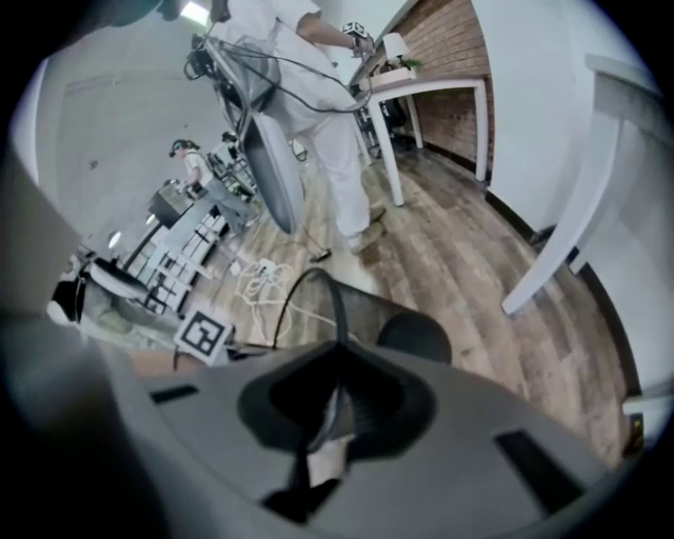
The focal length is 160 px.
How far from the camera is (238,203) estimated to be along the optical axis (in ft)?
6.461

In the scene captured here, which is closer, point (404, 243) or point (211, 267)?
point (404, 243)

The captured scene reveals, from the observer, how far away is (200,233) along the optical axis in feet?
7.966

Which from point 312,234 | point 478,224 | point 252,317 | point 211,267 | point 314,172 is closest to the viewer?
point 478,224

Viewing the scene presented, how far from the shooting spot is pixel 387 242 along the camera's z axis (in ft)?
3.016

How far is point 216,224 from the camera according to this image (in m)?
2.730

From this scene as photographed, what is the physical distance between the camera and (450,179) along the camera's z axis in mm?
1050

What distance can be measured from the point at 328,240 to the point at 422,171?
3.703 ft

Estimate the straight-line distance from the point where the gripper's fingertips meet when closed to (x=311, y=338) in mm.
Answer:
713

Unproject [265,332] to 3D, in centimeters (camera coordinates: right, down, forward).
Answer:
(-44.7, 41.1, 85.8)

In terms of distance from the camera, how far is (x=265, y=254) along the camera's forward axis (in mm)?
1430

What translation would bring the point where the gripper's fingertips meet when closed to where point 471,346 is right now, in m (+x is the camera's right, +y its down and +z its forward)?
(0.490, 0.254, 0.338)

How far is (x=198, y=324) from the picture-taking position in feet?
0.570

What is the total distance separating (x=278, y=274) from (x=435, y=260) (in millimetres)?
1044

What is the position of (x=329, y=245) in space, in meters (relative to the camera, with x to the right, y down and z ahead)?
(-0.080, -0.130, 1.121)

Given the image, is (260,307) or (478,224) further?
(260,307)

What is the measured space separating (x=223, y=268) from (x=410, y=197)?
212.4 centimetres

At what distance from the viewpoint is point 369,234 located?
925mm

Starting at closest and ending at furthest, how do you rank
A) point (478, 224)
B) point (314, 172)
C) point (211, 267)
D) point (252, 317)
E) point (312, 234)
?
point (478, 224) < point (252, 317) < point (312, 234) < point (211, 267) < point (314, 172)

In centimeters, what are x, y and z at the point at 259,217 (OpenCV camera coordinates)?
(-124.7, -72.1, 223.9)

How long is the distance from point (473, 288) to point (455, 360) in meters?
0.311

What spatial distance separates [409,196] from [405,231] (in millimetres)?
402

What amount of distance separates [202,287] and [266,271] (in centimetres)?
131.3

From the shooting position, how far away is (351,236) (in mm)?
892

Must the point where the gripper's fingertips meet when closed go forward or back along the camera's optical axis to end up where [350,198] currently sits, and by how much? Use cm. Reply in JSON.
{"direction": "forward", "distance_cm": 57.6}

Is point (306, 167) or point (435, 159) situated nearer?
point (435, 159)

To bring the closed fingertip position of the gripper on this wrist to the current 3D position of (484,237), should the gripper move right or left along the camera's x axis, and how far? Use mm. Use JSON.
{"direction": "right", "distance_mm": 775}
